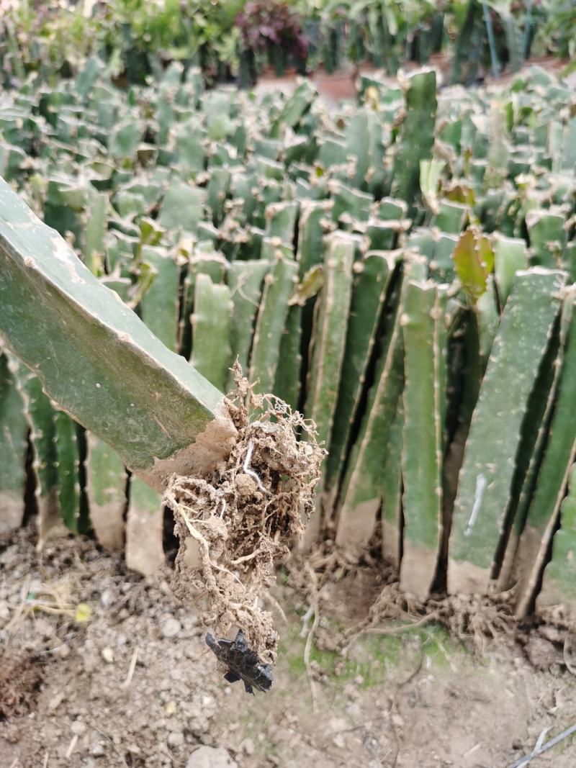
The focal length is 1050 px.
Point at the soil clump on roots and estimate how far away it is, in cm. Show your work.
Location: (245, 516)
Edges: (219, 633), (273, 396)
Span in pixels = sqrt((273 - 219)^2 + (633 - 396)^2) = 243 px
True span ≈ 12.0 cm
Distance = focal length * true span / span in pixels = 1050 * 12.0 / 243 = 51.9 cm
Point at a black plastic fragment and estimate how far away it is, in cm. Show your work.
Location: (241, 662)
Edges: (208, 632), (268, 689)
Span in pixels = sqrt((268 - 208)^2 + (689 - 632)^2) = 83 px
True span ≈ 4.1 cm
Distance = focal length * true span / span in pixels = 1050 * 4.1 / 83 = 51.9 cm
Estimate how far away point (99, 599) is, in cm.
72.1
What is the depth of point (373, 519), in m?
0.743
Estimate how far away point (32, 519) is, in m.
0.771
